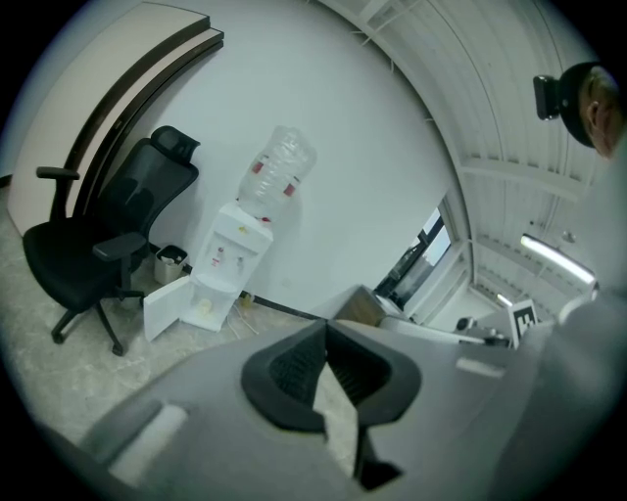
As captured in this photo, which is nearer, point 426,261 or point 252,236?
point 252,236

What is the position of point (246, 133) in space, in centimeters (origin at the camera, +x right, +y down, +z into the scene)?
(-47.0, -76.7, 78.3)

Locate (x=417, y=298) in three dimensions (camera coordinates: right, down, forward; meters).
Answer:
(2.274, 1.147, 2.869)

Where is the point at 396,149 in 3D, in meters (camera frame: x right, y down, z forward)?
(0.739, -0.928, 1.131)

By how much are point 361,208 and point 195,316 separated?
1.52m

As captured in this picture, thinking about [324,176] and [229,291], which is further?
[324,176]

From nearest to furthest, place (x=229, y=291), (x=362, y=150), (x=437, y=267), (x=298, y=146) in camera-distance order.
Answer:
1. (x=298, y=146)
2. (x=229, y=291)
3. (x=362, y=150)
4. (x=437, y=267)

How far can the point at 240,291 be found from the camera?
29.84 inches

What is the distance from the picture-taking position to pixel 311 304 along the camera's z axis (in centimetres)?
153.4

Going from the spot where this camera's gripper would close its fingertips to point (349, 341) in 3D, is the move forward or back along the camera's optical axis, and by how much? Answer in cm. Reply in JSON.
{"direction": "back", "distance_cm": 3.2}

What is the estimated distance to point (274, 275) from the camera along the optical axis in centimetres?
125.8

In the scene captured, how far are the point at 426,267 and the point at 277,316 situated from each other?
298.9 centimetres

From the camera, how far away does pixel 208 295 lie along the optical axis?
779mm

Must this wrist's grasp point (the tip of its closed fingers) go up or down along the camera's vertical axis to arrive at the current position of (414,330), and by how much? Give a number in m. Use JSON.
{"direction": "down", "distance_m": 0.026}

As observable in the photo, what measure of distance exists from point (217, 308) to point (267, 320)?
0.53 metres

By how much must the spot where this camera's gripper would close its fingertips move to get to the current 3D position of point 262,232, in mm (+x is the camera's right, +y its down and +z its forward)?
(-266, -129, 559)

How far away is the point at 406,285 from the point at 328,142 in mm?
2863

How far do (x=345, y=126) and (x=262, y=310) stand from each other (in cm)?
173.0

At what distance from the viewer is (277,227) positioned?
1.11 meters

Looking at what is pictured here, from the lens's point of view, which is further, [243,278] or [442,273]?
[442,273]

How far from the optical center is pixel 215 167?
80.8 cm

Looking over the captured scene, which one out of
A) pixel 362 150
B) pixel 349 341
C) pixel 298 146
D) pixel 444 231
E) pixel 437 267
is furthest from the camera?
pixel 437 267

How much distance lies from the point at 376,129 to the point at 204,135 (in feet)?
4.33

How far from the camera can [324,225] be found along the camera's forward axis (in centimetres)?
122.6

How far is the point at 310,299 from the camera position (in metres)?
1.50

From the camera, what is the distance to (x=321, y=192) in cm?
110.7

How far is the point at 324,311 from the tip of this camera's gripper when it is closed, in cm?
168.5
